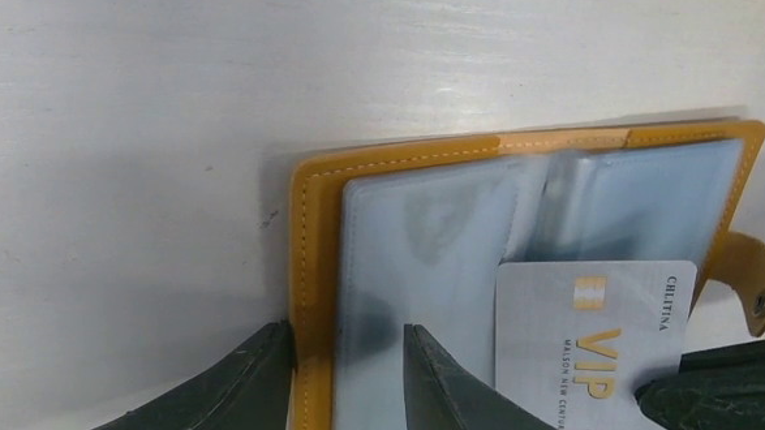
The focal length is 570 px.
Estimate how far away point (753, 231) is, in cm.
22.2
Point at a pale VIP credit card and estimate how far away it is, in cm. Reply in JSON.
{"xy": [589, 314], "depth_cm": 16.7}
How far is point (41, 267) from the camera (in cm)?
11.7
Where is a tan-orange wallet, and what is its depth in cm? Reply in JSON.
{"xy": [742, 263], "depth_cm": 20.6}
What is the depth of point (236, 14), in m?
0.109
